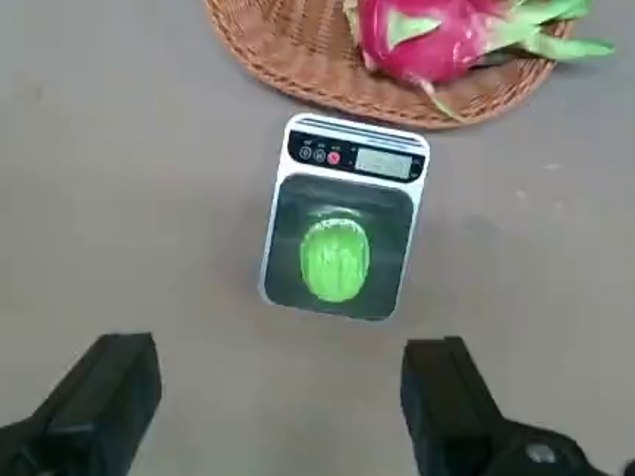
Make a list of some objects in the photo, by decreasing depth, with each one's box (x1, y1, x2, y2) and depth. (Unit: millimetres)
digital kitchen scale: [260, 114, 430, 321]; 579 mm
green fruit: [301, 218, 370, 303]; 511 mm

